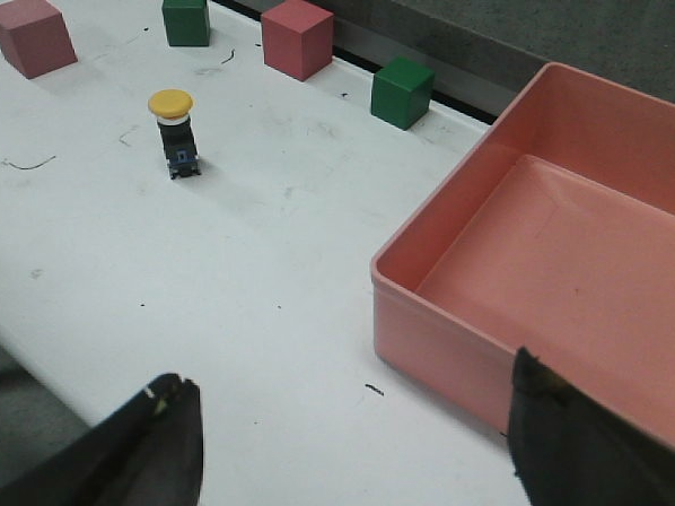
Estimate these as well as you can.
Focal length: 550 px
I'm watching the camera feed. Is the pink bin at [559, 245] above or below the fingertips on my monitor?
Above.
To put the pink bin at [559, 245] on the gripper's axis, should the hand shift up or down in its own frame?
Down.
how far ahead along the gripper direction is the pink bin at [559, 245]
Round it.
Roughly 0.38 metres.
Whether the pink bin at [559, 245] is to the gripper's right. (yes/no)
Yes
